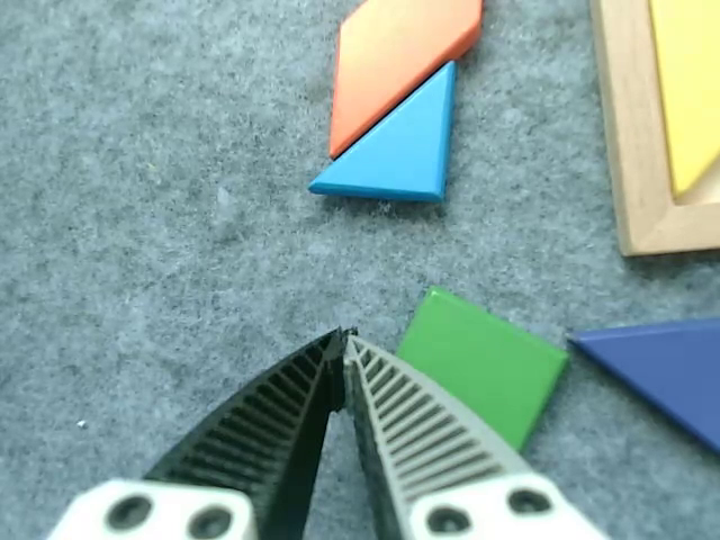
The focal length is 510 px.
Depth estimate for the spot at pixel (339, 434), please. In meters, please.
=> I'd estimate 0.133 m.
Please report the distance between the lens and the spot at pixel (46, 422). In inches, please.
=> I'd say 5.8 in.
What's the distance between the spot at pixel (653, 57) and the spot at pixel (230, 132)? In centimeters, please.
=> They're about 10.6 cm apart.
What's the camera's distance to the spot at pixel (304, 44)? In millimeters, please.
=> That's 140 mm.
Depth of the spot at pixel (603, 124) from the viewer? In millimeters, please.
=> Close to 124 mm.
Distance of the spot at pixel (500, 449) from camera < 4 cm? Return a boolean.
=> false
